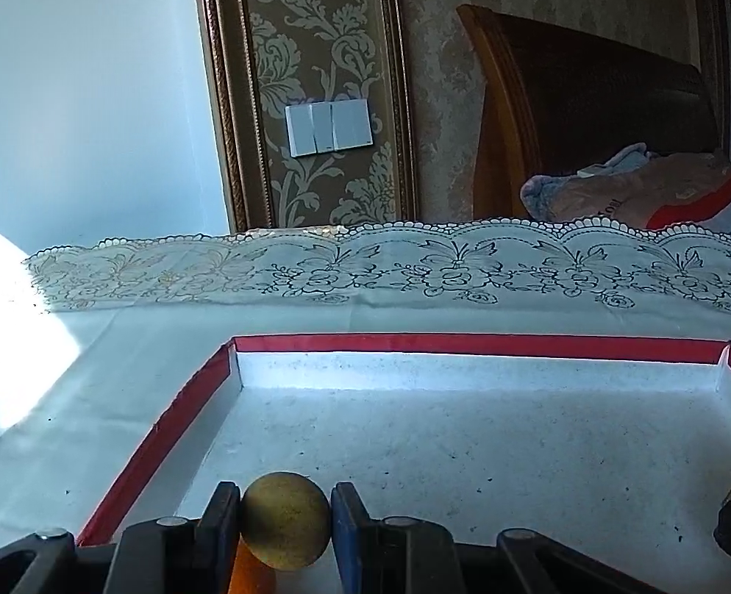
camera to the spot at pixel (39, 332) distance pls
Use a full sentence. The spot at pixel (39, 332) sits 42.9 cm from the camera.
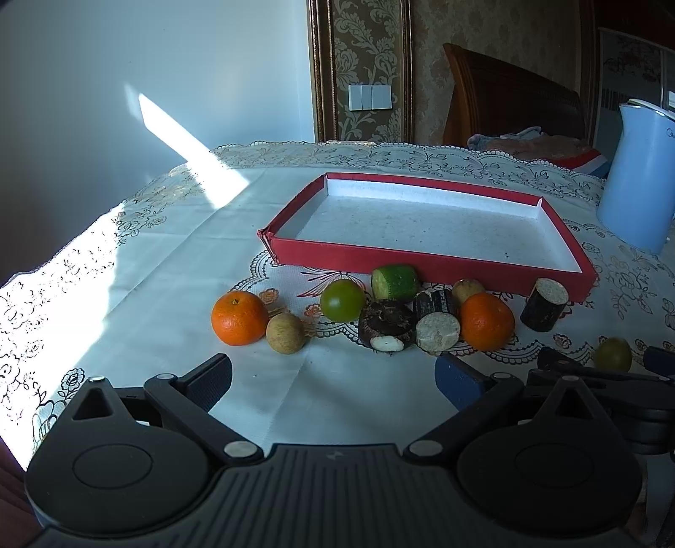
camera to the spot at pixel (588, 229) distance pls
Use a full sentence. The spot at pixel (588, 229) sits 35.7 cm from the camera.
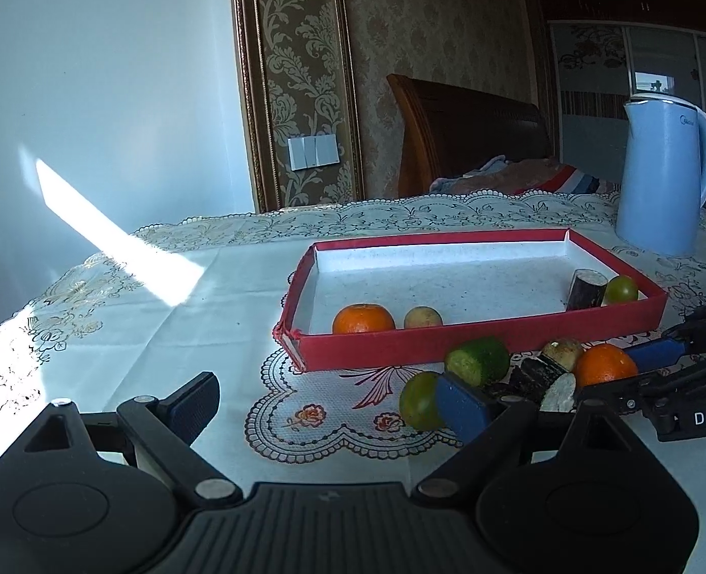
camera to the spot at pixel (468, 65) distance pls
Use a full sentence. The spot at pixel (468, 65) sits 166.2 cm from the camera.
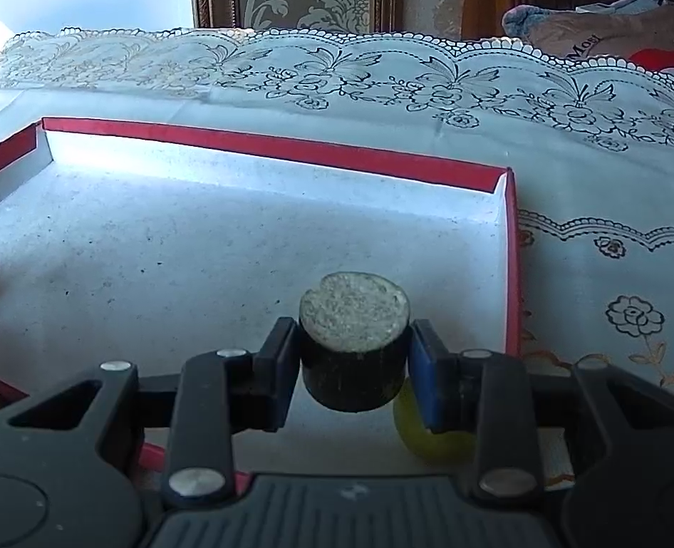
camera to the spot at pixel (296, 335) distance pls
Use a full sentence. The spot at pixel (296, 335) sits 13.5 cm from the camera.
